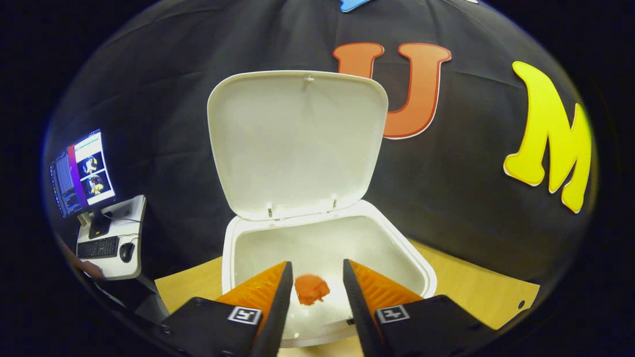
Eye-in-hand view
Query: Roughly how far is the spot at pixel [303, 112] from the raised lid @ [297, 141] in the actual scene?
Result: 1.4 inches
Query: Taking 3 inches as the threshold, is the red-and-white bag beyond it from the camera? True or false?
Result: no red-and-white bag in view
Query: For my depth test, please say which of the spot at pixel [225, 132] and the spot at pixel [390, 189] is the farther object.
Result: the spot at pixel [390, 189]
